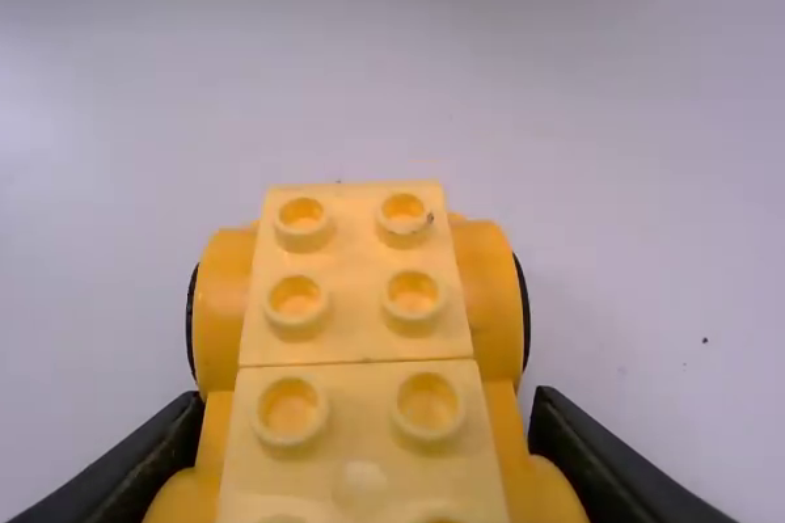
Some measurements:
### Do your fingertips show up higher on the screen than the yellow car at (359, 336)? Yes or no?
no

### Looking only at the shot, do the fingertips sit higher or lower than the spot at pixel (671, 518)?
higher

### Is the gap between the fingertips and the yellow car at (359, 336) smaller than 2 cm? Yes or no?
no

